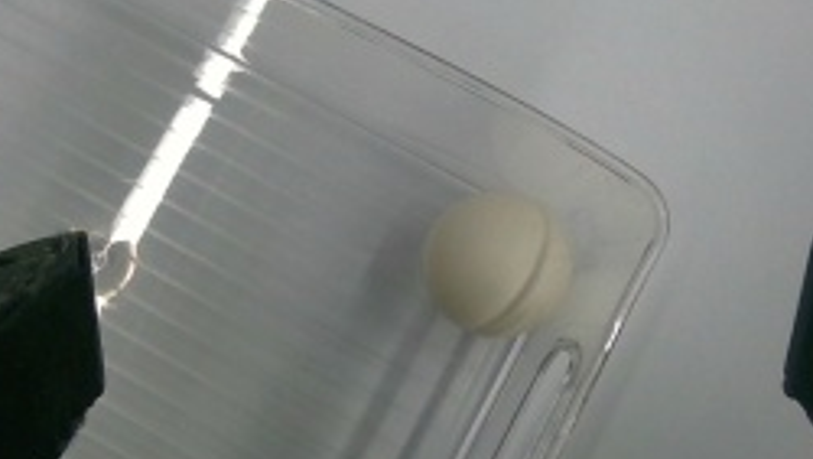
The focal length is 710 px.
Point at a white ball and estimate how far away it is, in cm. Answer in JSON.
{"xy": [499, 255], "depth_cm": 17.9}
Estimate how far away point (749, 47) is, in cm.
23.3
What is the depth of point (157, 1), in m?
0.237
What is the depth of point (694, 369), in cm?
22.2
